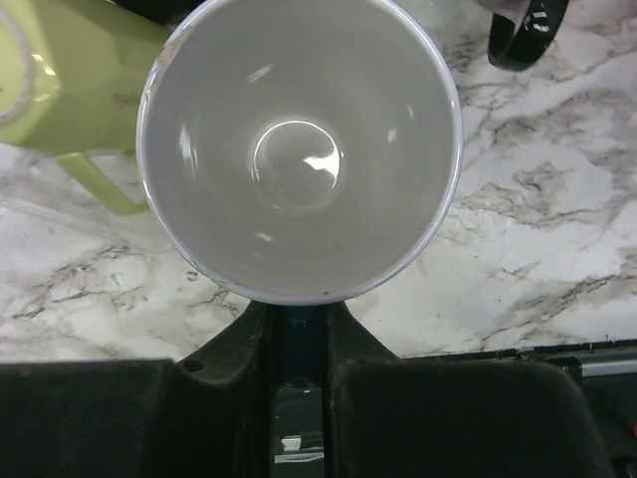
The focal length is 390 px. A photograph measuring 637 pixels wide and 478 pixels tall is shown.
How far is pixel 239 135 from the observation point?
0.126 meters

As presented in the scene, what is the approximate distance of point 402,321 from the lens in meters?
0.285

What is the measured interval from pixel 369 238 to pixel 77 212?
0.254 meters

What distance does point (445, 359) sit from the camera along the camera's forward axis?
0.290 meters

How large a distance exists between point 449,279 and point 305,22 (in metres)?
0.212

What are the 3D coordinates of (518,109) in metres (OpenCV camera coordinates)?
(0.121, -0.082, 0.238)

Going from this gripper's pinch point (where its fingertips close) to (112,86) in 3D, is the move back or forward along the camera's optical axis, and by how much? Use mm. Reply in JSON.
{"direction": "forward", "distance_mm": 23}

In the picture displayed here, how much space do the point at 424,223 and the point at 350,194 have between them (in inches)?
1.52

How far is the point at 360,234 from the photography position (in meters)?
0.121

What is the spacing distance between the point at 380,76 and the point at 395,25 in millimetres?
16

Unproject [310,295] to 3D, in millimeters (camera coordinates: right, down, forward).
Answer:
(-3, 14, 103)

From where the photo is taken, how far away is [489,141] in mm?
245

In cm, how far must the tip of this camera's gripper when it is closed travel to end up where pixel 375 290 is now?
13.9

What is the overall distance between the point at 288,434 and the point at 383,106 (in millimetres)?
288

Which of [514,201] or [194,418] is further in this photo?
[514,201]

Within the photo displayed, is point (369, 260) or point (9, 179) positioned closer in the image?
point (369, 260)

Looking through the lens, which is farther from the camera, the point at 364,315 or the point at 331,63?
the point at 364,315

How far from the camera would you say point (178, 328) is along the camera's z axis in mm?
303

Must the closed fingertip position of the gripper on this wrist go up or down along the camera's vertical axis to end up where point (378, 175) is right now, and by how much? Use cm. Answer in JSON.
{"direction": "up", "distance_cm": 4.1}

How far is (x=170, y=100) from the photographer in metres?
0.096

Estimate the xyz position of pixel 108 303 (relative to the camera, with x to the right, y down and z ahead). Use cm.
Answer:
(-16.6, 4.8, 30.2)

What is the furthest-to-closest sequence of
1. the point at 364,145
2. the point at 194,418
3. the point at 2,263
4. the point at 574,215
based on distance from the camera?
the point at 2,263 → the point at 574,215 → the point at 364,145 → the point at 194,418

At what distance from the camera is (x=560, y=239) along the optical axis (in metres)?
0.258

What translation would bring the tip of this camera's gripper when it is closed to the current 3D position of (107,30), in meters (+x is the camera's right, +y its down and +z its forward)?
(-0.088, -0.112, 0.020)

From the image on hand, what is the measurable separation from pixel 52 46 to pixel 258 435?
161mm

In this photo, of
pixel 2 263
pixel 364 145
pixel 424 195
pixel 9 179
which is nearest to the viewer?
pixel 424 195

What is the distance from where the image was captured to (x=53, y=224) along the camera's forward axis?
0.286 meters
